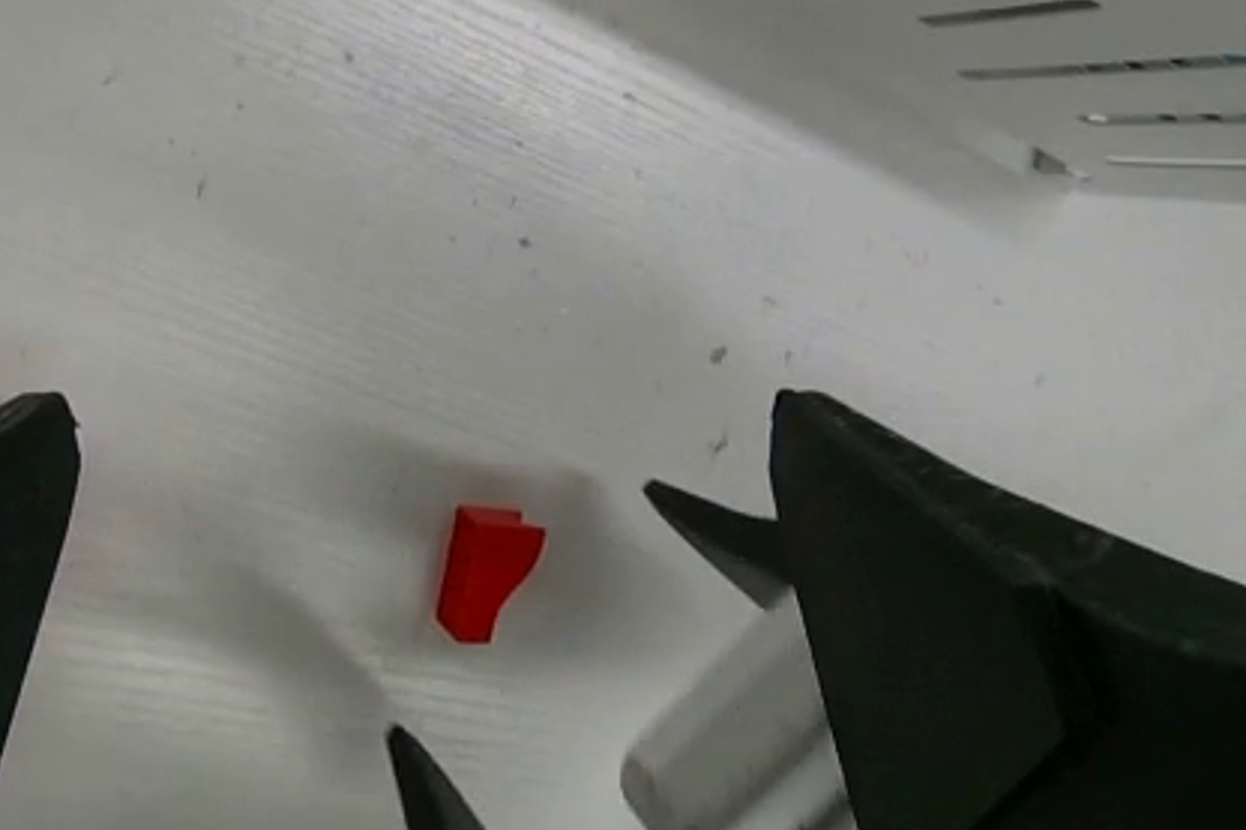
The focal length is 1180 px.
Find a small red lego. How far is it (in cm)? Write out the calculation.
Location: (495, 549)
Endpoints: (471, 641), (504, 511)
Apparent size = √((504 - 471)² + (641 - 511)²) = 134 px
Real size ≈ 3.4 cm
Distance from the camera = focal length · real size / apparent size = 1180 · 3.4 / 134 = 29.9 cm
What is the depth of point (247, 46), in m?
0.272
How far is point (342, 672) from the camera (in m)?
0.302
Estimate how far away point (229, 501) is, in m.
0.285
